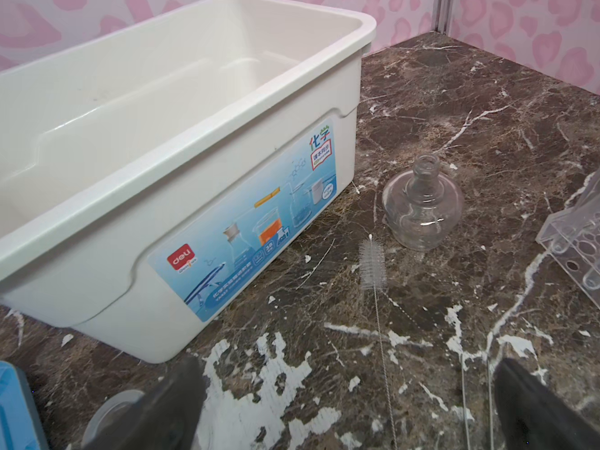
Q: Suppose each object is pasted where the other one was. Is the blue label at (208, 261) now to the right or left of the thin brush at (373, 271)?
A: right
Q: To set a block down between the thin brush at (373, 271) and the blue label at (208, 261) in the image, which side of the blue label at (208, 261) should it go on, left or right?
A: right
